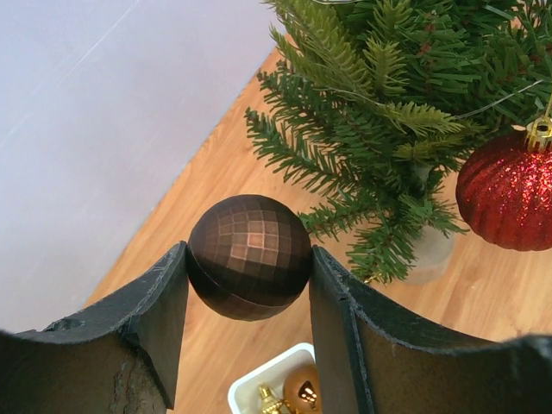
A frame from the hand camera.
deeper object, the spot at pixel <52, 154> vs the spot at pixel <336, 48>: The spot at pixel <52, 154>
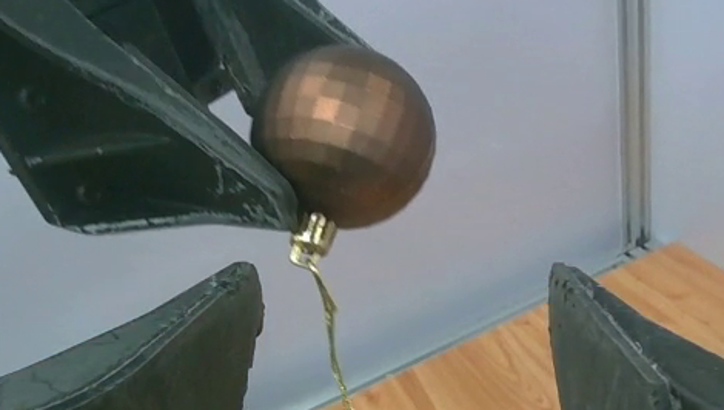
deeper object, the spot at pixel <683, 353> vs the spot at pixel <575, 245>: The spot at pixel <575, 245>
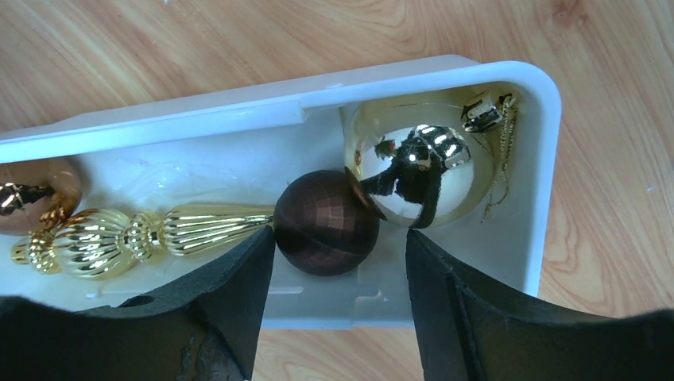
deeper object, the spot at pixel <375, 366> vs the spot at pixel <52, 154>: The spot at pixel <375, 366>
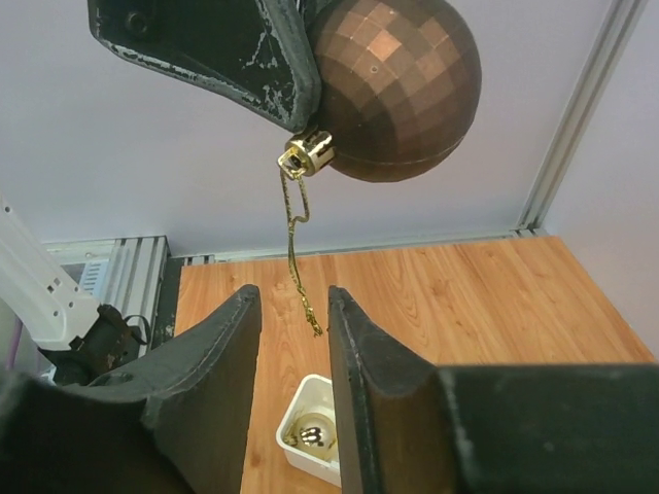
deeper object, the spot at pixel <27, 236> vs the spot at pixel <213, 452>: The spot at pixel <27, 236>
